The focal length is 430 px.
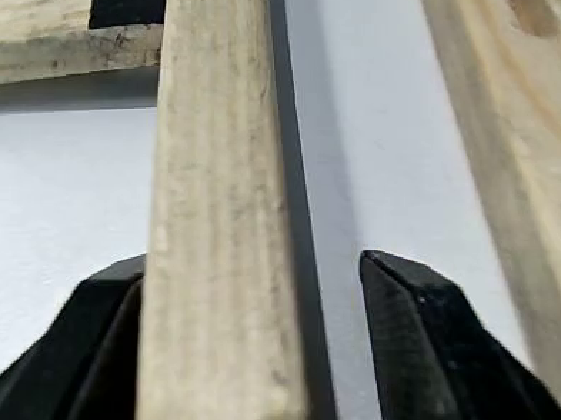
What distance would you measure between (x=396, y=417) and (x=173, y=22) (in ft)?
0.323

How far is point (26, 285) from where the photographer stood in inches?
3.86

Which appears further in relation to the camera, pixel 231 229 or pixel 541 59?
pixel 541 59

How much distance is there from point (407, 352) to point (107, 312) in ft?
0.156

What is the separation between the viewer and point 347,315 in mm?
95

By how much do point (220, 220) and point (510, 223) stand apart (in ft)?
0.201

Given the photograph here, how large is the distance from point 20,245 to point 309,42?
10.0cm

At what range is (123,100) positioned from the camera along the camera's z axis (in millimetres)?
126

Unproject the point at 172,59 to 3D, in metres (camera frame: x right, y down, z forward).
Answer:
(-0.024, -0.033, 0.100)

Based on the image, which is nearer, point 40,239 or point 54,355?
point 54,355

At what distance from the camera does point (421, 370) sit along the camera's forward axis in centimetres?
6.3

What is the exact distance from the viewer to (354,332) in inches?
3.67

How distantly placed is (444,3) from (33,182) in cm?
12.0

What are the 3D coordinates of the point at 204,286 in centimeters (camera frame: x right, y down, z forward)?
(-1.2, 1.2, 6.9)

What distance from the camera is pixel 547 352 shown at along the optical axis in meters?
0.078

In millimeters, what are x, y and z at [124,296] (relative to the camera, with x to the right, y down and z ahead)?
(-25, 14, 69)

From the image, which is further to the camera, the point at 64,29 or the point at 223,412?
the point at 64,29

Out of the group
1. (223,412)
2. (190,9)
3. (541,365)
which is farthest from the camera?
(190,9)

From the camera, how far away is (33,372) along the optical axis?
0.058 meters

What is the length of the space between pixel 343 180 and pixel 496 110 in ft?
0.125

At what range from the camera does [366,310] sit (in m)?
0.093

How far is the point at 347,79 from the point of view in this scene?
0.436 ft

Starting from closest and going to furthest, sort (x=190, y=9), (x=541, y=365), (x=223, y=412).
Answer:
1. (x=223, y=412)
2. (x=541, y=365)
3. (x=190, y=9)
